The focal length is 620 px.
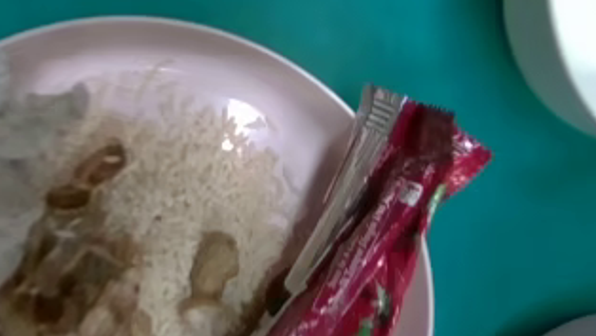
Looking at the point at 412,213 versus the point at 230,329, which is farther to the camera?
the point at 230,329

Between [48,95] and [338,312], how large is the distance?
9.8 centimetres

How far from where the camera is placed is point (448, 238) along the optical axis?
21.9cm

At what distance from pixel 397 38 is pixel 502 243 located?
0.081 metres

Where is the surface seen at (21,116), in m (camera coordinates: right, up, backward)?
(-0.072, 0.013, -0.157)

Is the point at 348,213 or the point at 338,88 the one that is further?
the point at 338,88

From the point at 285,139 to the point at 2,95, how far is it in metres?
0.082

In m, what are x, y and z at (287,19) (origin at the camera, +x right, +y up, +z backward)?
(-0.004, 0.047, -0.203)

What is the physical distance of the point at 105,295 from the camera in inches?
6.46

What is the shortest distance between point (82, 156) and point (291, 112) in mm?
65

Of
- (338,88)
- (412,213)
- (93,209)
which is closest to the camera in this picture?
(412,213)

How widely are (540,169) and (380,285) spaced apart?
93mm

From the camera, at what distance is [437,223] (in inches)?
8.59

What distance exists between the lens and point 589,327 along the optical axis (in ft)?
0.701

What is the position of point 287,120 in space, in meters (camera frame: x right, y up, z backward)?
(-0.003, 0.014, -0.192)

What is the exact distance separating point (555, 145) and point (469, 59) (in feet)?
0.143

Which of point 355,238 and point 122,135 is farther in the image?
point 122,135

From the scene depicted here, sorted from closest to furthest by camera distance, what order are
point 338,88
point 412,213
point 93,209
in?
point 412,213, point 93,209, point 338,88

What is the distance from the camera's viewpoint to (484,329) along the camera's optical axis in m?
0.225

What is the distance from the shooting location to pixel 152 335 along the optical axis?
18.3 cm

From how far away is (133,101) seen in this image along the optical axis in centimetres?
18.5

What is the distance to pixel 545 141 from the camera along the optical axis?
0.222m

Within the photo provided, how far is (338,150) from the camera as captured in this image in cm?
19.3
